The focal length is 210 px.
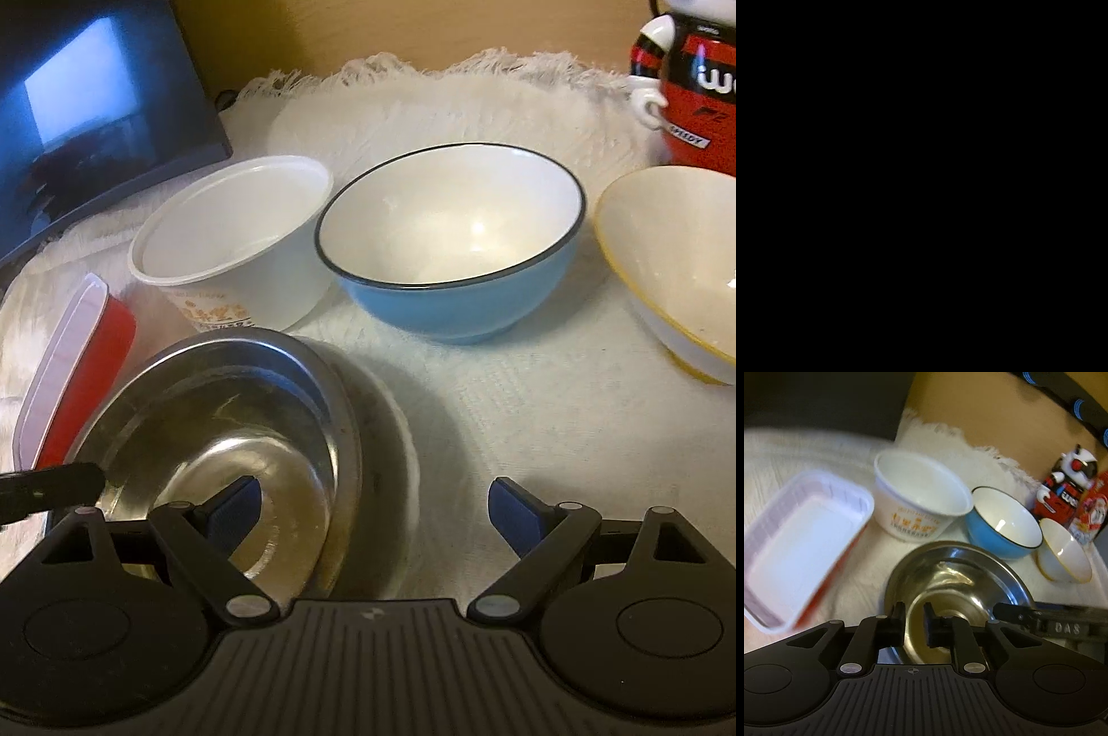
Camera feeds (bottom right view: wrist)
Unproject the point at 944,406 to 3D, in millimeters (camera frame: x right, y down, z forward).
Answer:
(45, -321, 380)

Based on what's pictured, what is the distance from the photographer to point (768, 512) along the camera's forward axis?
7.55 inches

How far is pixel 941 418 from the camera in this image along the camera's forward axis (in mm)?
400

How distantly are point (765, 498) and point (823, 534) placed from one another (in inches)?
4.48

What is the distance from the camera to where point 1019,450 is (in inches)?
17.46

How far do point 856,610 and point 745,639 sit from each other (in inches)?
5.24

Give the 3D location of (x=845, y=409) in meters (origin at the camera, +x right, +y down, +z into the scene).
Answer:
(-0.130, -0.244, 0.275)

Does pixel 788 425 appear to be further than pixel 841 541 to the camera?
Yes

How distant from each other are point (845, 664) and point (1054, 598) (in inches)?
15.49

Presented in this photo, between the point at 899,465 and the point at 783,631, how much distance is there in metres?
0.276

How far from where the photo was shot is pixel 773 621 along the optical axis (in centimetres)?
16.2

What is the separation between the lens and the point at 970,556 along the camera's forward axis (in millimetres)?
242

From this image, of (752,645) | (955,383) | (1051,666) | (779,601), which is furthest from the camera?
(955,383)

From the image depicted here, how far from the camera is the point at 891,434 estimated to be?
0.315 m

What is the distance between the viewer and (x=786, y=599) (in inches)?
7.36

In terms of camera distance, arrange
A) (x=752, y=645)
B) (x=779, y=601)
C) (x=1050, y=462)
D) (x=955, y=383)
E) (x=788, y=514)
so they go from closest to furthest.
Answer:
(x=752, y=645), (x=779, y=601), (x=788, y=514), (x=955, y=383), (x=1050, y=462)

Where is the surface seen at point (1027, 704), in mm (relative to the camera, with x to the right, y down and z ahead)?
(28, 40, 41)

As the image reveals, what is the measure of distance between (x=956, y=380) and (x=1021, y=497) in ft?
1.075

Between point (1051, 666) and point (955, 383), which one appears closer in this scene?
point (1051, 666)

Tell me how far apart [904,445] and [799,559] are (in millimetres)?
283

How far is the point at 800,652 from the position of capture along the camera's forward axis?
0.200 feet

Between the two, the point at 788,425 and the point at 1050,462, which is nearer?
the point at 788,425

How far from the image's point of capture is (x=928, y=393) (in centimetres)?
35.8
